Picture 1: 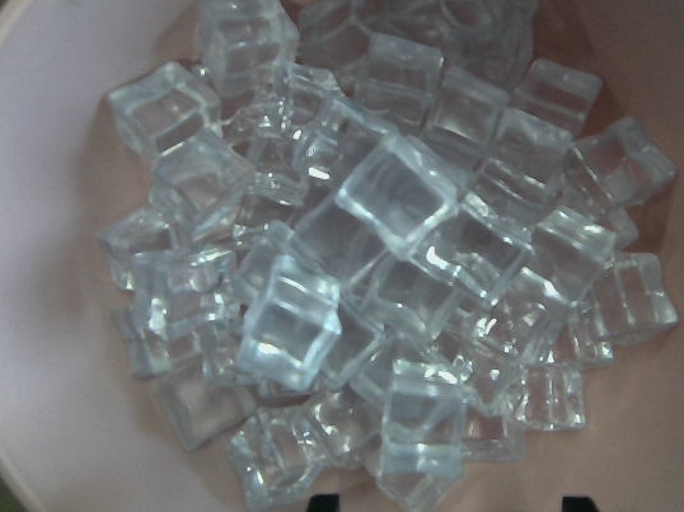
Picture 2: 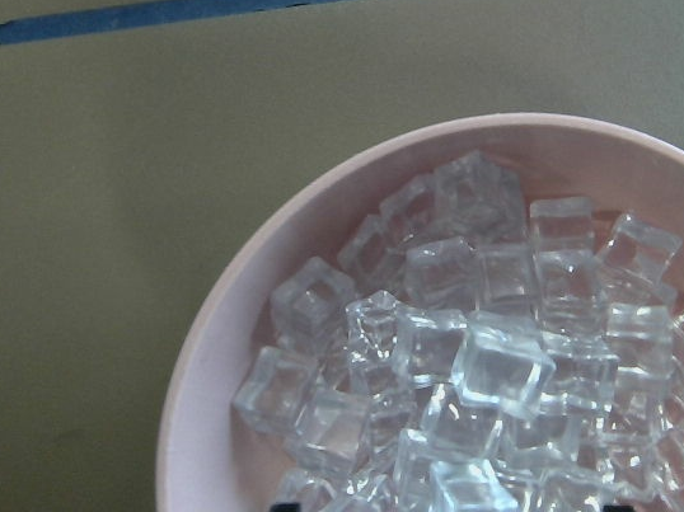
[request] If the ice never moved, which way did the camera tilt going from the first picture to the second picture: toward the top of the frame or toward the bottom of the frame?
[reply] toward the top of the frame
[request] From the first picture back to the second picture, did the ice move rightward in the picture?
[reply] yes
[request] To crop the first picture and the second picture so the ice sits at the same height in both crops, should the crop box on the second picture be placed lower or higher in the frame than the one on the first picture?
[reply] lower
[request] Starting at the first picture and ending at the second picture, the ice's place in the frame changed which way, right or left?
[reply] right
